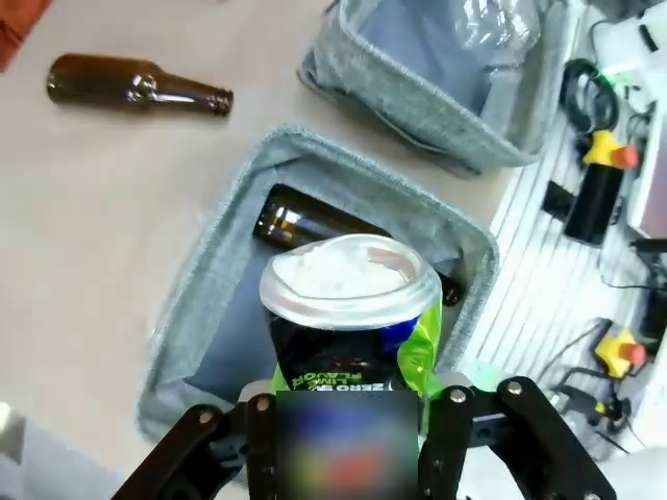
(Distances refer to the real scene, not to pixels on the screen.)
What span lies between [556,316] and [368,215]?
0.438 m

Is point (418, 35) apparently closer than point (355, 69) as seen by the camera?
No

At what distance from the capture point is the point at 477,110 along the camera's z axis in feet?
1.204

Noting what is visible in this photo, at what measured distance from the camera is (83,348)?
319 mm

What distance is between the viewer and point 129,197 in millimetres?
323

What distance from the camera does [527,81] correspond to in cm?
35.2

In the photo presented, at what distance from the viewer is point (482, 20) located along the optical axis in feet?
1.226

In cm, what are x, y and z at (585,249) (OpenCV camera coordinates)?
(45.4, -1.1, 57.7)

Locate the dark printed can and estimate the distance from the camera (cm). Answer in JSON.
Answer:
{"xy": [348, 313], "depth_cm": 10.1}

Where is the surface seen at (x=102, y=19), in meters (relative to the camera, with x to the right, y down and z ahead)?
(-0.255, -0.262, 0.303)

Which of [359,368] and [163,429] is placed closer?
[359,368]

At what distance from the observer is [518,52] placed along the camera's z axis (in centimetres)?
37.8

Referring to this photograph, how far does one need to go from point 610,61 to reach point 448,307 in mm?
651

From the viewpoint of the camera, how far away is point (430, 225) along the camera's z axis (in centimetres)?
33.8

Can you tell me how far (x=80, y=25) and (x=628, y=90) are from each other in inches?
36.69

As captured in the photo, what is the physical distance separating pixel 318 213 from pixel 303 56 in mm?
175

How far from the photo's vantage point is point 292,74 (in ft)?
1.135

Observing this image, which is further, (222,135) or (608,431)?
(608,431)
